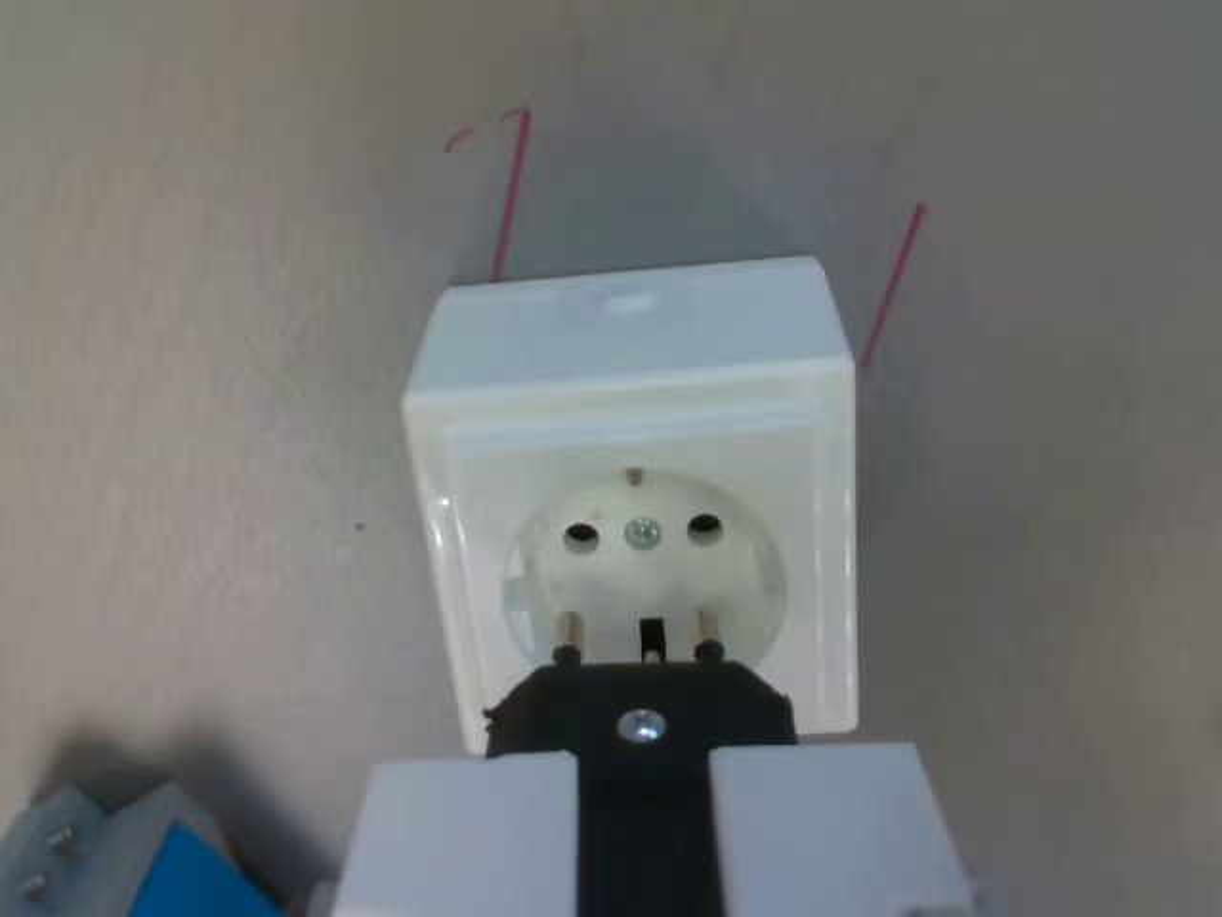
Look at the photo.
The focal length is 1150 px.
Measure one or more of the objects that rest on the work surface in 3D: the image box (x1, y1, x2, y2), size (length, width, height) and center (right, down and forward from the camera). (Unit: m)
- white power socket: [403, 258, 857, 753], [0.059, 0.059, 0.052], [0.005, 0.004, 0.182] m

